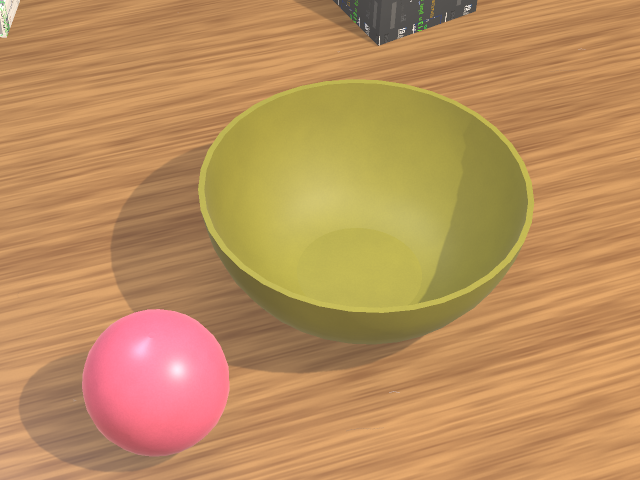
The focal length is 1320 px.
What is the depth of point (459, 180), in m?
0.705
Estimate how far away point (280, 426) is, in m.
0.630
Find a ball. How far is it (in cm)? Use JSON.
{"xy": [155, 382], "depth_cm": 57.1}
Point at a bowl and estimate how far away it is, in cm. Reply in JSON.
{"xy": [365, 208], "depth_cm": 72.4}
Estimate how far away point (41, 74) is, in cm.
80.6
